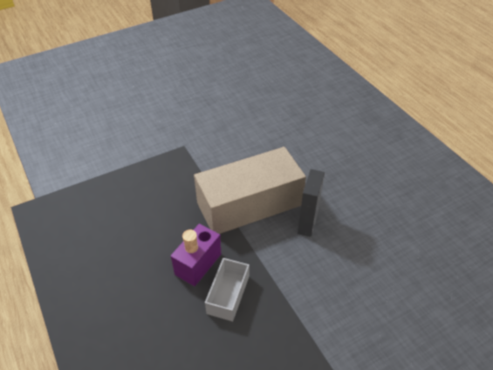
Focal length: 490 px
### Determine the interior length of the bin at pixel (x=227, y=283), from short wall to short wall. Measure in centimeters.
Approx. 9.6 cm.

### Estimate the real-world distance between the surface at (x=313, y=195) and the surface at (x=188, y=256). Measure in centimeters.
Approx. 25.7 cm.

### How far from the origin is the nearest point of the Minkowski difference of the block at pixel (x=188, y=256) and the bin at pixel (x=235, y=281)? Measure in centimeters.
Approx. 2.6 cm.

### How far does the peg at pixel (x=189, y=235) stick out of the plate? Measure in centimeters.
Approx. 3.8 cm.

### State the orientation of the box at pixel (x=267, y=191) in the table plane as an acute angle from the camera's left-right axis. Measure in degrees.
Approx. 24 degrees.

